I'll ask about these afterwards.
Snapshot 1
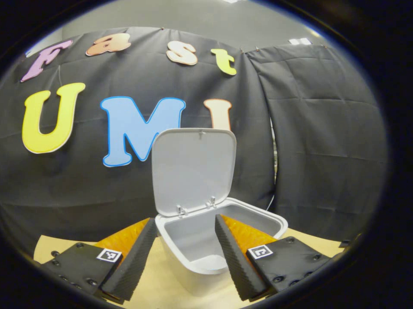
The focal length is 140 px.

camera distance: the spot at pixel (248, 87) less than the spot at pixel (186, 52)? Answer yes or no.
No
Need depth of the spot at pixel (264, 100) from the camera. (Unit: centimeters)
That's 83.5 cm.
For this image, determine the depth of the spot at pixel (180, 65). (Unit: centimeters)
That's 59.4 cm.
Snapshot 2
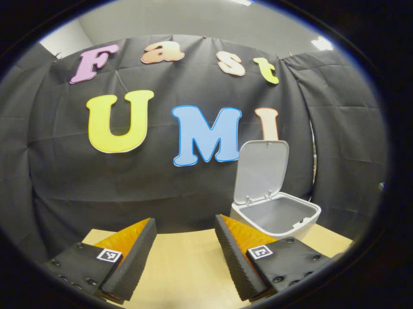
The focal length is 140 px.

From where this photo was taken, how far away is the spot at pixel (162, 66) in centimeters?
I'd estimate 54.1 cm.
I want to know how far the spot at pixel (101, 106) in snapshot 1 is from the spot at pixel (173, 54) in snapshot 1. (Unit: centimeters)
The distance is about 48.8 cm.
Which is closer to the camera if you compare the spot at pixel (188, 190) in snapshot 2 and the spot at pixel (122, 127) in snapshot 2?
Going with the spot at pixel (122, 127) in snapshot 2.
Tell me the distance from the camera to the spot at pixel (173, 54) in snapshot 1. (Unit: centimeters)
It's 53.6 cm away.
